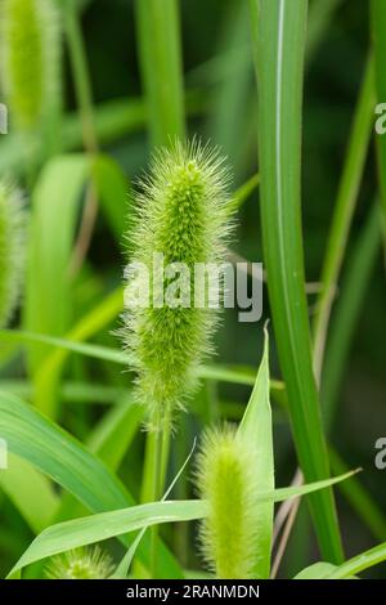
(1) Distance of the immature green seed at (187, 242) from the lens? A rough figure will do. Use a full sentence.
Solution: The distance between the lens and the immature green seed at (187, 242) is 352mm.
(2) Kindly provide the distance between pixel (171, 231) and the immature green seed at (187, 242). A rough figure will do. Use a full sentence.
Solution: The segment joining pixel (171, 231) and the immature green seed at (187, 242) has a length of 4mm.
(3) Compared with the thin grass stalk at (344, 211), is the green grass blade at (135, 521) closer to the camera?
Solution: yes
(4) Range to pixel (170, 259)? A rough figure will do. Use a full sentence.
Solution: Pixel (170, 259) sits 352mm from the camera.
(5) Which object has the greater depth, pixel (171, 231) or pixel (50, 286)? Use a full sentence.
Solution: Depth comparison of pixel (171, 231) and pixel (50, 286): the farther is pixel (50, 286).
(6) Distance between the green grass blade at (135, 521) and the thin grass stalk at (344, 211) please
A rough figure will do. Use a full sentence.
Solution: Taking depth into account, the green grass blade at (135, 521) and the thin grass stalk at (344, 211) are 168mm apart.
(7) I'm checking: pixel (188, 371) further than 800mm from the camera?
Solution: no
